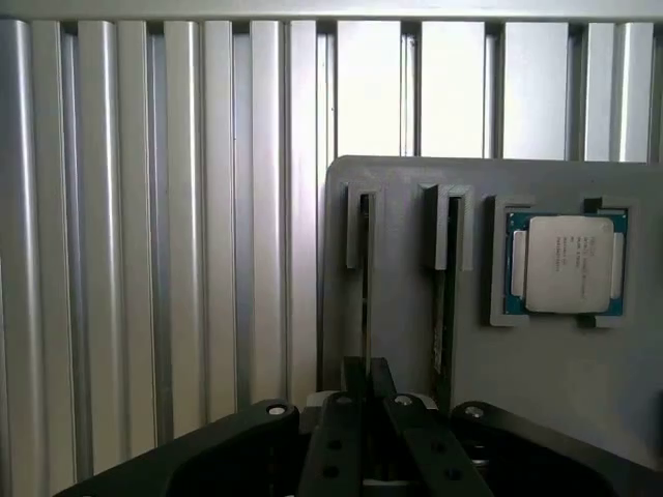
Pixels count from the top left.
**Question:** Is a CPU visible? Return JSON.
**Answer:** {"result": true}

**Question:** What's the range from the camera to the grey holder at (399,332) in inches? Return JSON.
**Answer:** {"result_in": 7.4}

